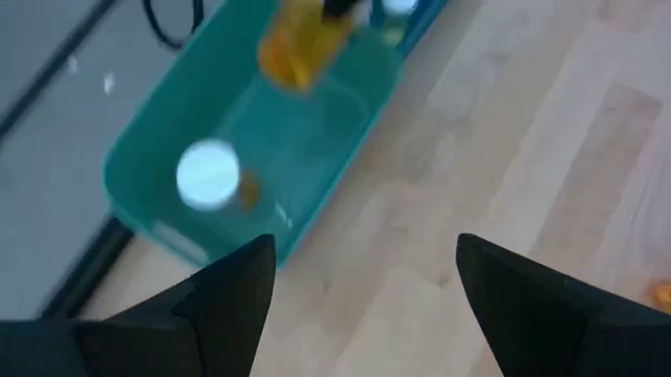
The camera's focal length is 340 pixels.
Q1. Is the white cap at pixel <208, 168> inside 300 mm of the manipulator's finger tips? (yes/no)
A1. Yes.

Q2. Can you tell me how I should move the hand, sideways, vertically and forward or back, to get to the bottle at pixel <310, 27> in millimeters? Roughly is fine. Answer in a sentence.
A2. Relative to the gripper's fingertips, the bottle at pixel <310, 27> is positioned 26 mm to the left, 77 mm up and 116 mm forward.

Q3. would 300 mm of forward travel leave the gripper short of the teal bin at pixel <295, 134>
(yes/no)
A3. No.

